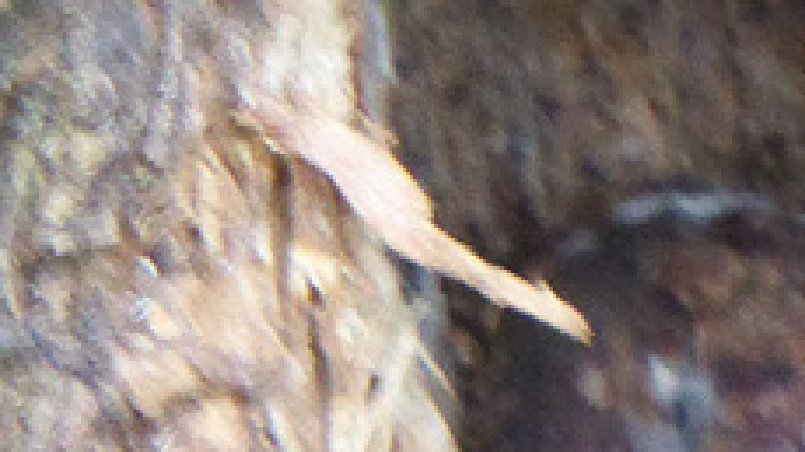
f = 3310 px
> Estimate the real-world distance between the curled bark strip at pixel (x=400, y=208) and the spot at pixel (x=635, y=78).
2.3 centimetres
> Depth reading at the curled bark strip at pixel (x=400, y=208)?
10.3 centimetres
> Assess if the spot at pixel (x=635, y=78) is at a larger distance from the camera than the spot at pixel (x=292, y=411). Yes or no?
Yes
